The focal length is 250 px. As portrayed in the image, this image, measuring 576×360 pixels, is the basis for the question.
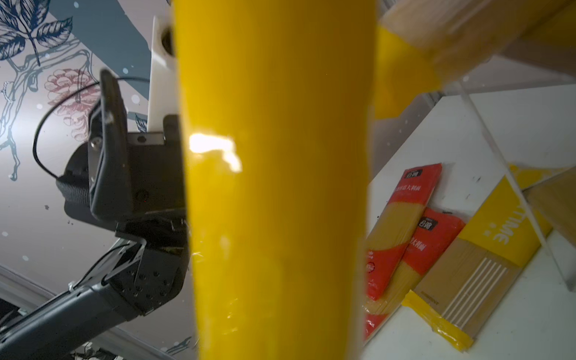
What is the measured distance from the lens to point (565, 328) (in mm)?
276

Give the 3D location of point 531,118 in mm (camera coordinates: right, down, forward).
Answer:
(435, -103, 462)

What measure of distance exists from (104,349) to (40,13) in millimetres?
718

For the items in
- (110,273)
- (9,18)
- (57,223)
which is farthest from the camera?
(57,223)

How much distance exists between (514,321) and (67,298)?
0.510m

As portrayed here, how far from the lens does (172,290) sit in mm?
253

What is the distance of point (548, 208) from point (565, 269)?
0.548 feet

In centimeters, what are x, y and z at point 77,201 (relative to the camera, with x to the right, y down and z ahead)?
(-19.3, 1.8, 22.0)

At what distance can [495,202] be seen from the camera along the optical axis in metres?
0.388

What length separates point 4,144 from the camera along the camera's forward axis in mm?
481

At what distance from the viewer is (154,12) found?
1.689 feet

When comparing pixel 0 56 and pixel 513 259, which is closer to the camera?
pixel 513 259

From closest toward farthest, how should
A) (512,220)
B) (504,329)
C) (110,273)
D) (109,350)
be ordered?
(110,273), (504,329), (512,220), (109,350)

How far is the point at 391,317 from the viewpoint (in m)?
0.409

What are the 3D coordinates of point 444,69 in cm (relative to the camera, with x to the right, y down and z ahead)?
(6.2, -4.1, 10.2)

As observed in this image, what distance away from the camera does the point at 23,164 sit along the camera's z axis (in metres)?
0.496

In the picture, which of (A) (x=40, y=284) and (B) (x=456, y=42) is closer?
(B) (x=456, y=42)

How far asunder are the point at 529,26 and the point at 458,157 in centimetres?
50.3

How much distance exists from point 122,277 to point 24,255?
507 mm

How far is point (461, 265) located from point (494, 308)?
0.184ft

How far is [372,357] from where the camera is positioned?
1.280ft

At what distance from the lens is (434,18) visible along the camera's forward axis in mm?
100
